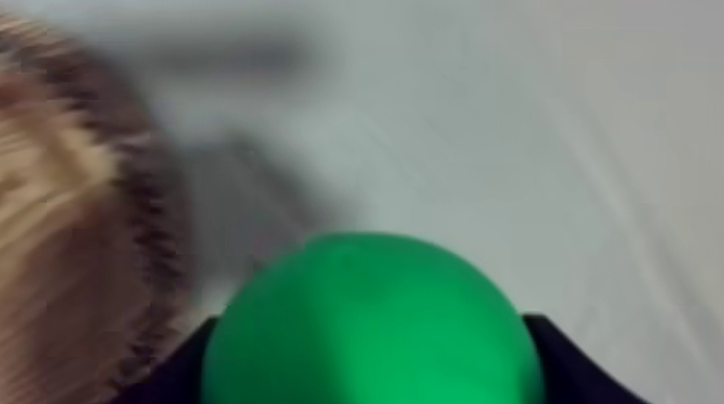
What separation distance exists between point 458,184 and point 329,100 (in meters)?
0.100

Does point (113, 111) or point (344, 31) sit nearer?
point (113, 111)

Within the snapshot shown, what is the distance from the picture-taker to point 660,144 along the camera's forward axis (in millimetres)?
415

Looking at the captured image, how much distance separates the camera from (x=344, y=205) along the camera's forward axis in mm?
379

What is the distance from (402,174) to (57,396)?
24.8 cm

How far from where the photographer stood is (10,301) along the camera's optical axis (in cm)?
30.7

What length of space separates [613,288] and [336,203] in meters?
0.229

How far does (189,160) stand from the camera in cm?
34.8

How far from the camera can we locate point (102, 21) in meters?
0.333

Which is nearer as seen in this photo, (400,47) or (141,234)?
(141,234)

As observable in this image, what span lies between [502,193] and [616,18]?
142 millimetres

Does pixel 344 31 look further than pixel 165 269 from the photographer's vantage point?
Yes

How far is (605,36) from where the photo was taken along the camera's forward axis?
388mm

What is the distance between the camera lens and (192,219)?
0.347 m

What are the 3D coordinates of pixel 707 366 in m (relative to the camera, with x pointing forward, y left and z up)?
(0.489, -0.308, -0.150)

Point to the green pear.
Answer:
[373, 371]

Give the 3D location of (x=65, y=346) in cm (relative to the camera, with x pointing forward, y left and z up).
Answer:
(31.5, 16.6, -8.0)

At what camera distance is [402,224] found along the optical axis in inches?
15.40
